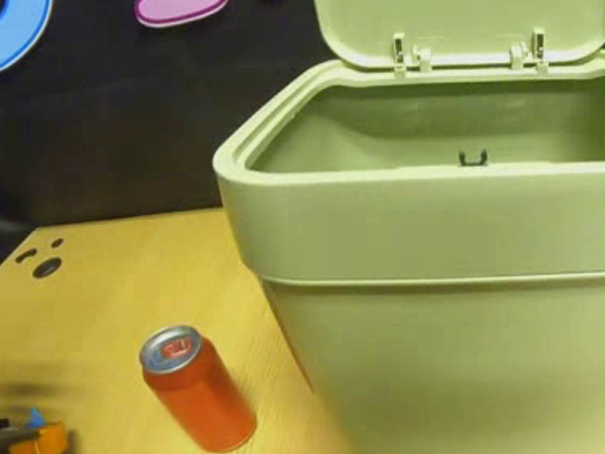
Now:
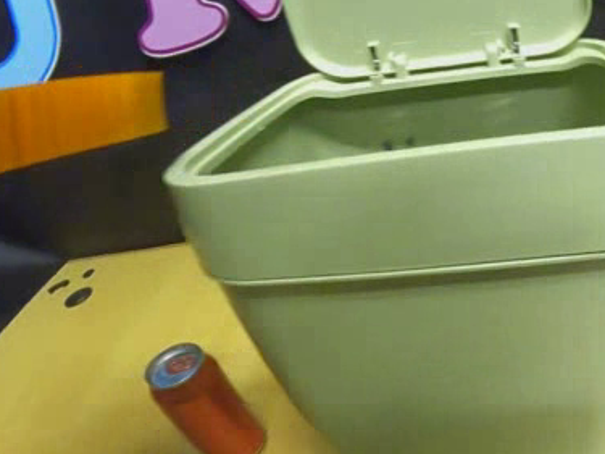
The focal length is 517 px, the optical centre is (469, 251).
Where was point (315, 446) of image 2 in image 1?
[311, 438]
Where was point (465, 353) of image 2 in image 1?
[505, 352]
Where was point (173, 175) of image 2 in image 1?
[222, 168]
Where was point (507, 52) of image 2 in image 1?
[530, 56]
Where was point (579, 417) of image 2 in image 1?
[587, 418]
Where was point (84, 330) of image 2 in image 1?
[55, 303]
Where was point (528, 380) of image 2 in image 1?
[556, 377]
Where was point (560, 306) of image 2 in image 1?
[600, 313]
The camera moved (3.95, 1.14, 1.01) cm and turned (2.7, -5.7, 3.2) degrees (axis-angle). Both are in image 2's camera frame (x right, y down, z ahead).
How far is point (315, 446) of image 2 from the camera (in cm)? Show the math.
In image 1: (311, 438)
Lens distortion: too large to triangulate
Depth by eye ≈ 39.1 cm
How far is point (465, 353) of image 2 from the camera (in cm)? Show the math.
In image 1: (505, 352)
Lens distortion: too large to triangulate
Depth by eye ≈ 19.2 cm
